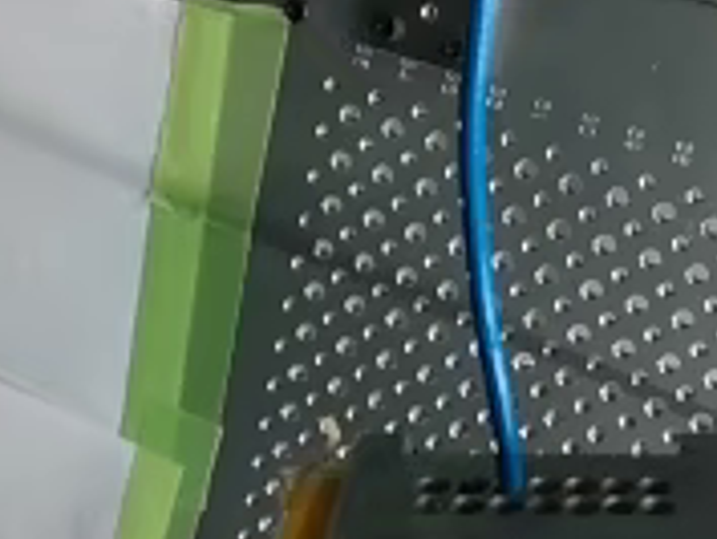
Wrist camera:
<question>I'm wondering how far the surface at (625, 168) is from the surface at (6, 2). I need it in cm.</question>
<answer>29.0 cm.</answer>
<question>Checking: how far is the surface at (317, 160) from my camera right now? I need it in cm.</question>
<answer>53.5 cm.</answer>
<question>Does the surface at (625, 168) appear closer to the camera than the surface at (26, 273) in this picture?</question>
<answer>Yep.</answer>
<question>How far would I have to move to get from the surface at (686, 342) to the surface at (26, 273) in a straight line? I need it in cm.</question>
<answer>31.6 cm.</answer>
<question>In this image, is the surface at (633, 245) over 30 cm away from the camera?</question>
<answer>Yep.</answer>
